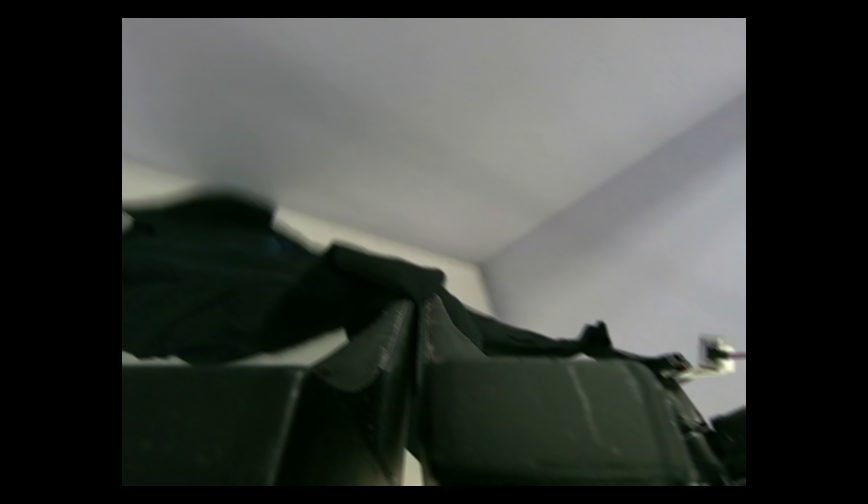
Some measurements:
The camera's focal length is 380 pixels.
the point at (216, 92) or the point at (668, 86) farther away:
the point at (668, 86)
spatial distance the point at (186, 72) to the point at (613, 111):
706 millimeters
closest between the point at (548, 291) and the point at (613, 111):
the point at (613, 111)
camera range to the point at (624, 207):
909 millimeters
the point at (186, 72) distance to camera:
486 millimeters
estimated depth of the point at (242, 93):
531 millimeters
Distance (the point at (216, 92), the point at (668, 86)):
758 millimeters
